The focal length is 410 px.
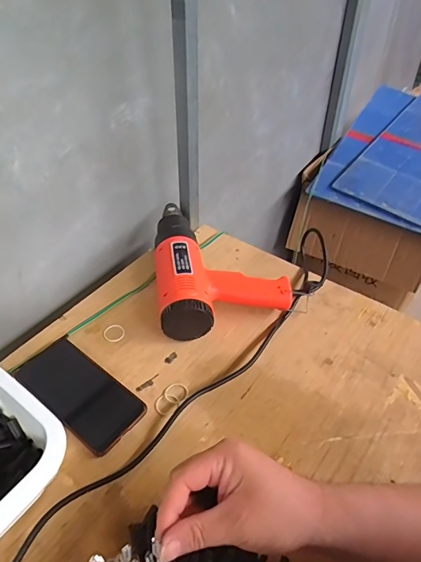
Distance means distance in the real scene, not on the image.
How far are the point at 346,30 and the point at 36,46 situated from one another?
118.3 cm

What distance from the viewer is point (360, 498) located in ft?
1.10

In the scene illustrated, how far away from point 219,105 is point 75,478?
74.2 cm

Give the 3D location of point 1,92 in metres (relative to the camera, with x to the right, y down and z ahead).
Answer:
(-0.245, -0.221, 0.482)

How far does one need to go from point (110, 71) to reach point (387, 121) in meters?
1.52

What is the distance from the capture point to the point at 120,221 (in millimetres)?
735

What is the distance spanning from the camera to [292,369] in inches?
21.30

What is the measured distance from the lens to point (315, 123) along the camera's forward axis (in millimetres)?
1466

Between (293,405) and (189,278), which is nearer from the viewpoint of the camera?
(293,405)

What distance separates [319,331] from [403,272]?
0.90m

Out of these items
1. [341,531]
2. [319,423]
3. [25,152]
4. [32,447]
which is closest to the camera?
[341,531]

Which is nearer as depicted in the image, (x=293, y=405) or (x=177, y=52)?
(x=293, y=405)

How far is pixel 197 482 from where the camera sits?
327 millimetres

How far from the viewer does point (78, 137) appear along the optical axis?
0.59 m

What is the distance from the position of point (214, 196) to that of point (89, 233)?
0.41m

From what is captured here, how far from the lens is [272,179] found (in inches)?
50.22

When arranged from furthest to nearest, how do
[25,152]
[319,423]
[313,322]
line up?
[313,322], [25,152], [319,423]

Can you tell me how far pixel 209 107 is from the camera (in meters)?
0.84

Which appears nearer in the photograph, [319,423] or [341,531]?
[341,531]

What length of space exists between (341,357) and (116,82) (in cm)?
51.7

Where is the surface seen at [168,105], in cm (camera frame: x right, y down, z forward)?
(-7.2, -30.1, 70.8)

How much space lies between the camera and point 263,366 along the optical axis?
541mm

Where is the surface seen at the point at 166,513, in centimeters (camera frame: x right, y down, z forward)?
(-3.4, 18.1, 32.0)
